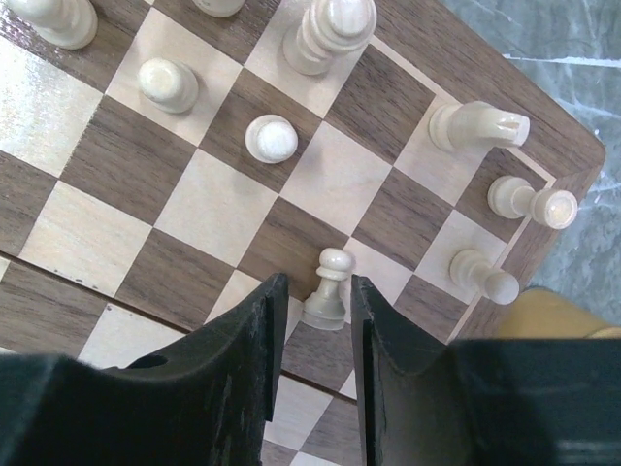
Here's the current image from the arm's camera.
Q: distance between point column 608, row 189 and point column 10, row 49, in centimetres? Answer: Around 25.0 centimetres.
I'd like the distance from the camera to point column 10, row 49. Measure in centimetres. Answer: I'd estimate 12.3 centimetres.
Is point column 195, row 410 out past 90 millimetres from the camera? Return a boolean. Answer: False
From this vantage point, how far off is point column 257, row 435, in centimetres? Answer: Looks like 10.1 centimetres.
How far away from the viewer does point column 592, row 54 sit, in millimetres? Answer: 183 millimetres from the camera.
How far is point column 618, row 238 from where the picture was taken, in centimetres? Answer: It's roughly 21.1 centimetres from the lens.
